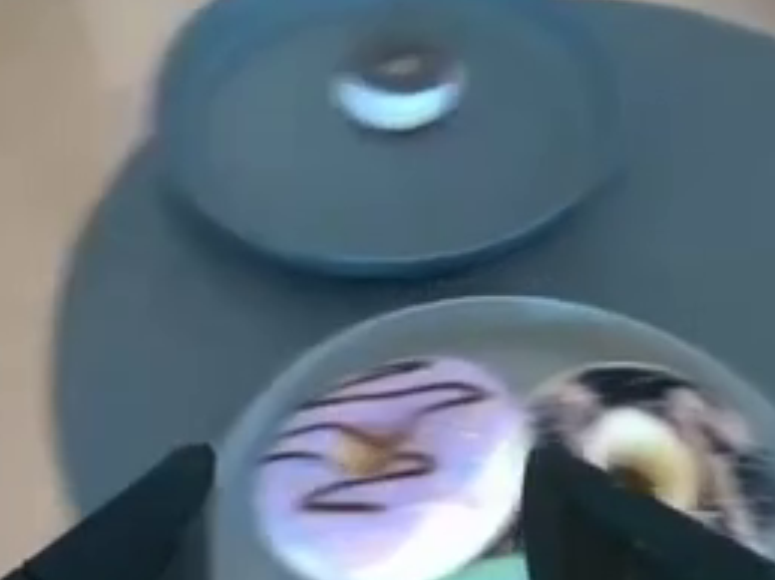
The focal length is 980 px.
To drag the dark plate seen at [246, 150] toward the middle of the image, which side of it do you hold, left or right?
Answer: right
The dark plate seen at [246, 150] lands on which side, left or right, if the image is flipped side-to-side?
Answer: right
